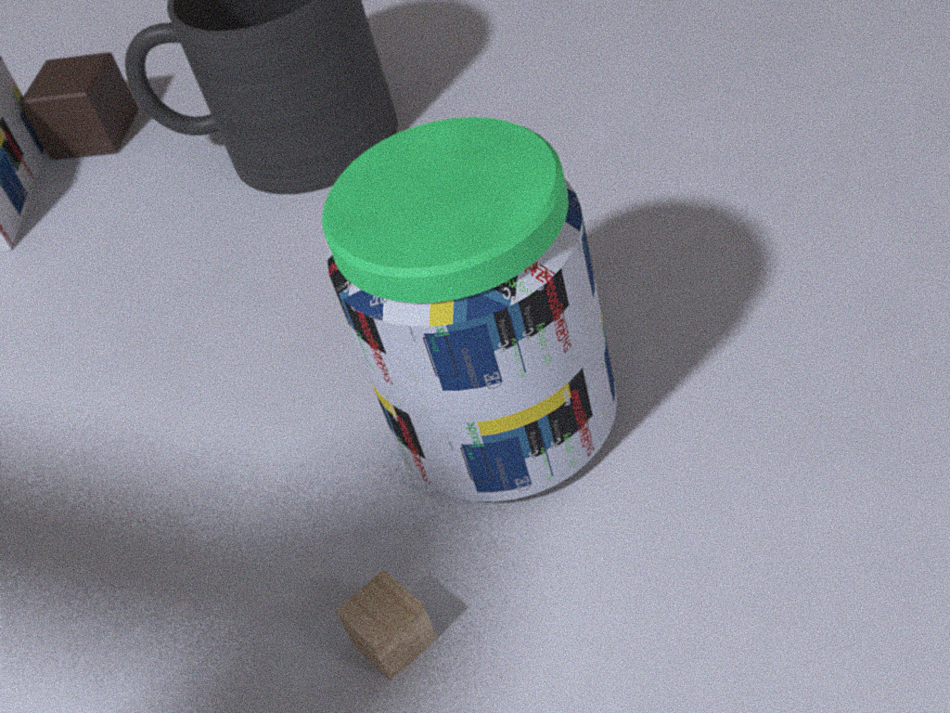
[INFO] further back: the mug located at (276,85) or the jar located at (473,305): the mug
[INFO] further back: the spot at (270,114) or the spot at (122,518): the spot at (270,114)
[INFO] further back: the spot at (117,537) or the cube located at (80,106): the cube located at (80,106)
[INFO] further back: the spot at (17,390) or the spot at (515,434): the spot at (17,390)
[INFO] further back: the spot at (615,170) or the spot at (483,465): the spot at (615,170)
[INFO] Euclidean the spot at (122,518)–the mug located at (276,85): 21.5 cm
